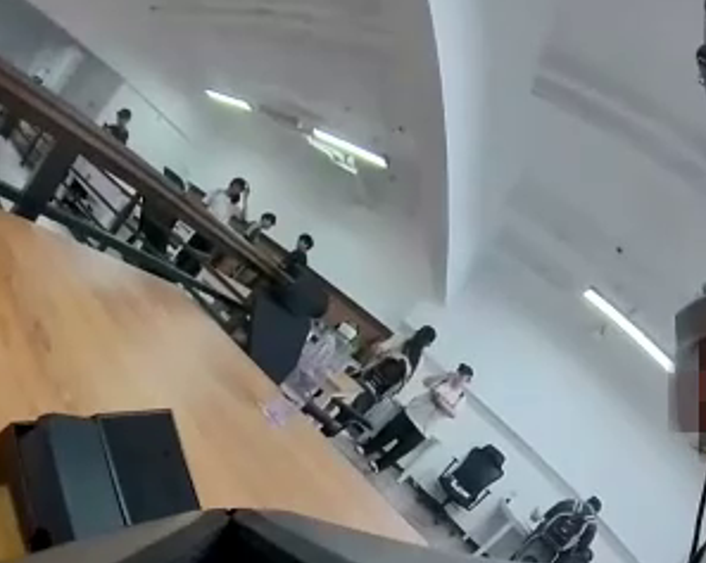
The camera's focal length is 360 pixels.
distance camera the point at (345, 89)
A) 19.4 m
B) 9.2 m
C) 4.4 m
C
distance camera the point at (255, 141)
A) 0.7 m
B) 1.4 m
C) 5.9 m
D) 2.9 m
C
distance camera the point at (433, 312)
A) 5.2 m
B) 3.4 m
A
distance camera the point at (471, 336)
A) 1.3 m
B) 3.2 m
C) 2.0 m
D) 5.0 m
D
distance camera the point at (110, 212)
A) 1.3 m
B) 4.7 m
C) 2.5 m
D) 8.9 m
C
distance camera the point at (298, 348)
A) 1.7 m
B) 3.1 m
A
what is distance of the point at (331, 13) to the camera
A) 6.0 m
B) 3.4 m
B
